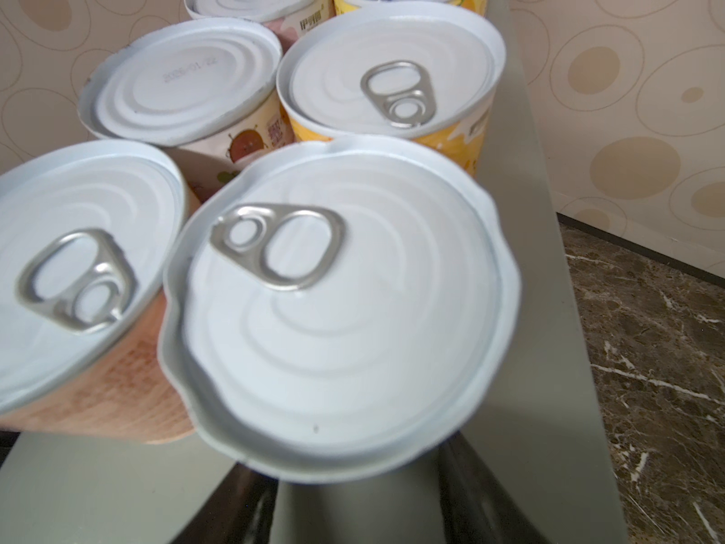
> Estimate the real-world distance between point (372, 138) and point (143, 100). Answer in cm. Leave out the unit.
8.8
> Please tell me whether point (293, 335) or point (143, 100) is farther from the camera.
point (143, 100)
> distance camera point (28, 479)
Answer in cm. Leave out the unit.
10.7
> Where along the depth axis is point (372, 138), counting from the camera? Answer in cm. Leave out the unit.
8.4
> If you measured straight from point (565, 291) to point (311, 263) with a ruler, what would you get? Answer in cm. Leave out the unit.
10.6
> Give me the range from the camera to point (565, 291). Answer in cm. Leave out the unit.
12.1
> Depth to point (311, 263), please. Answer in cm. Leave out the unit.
6.9
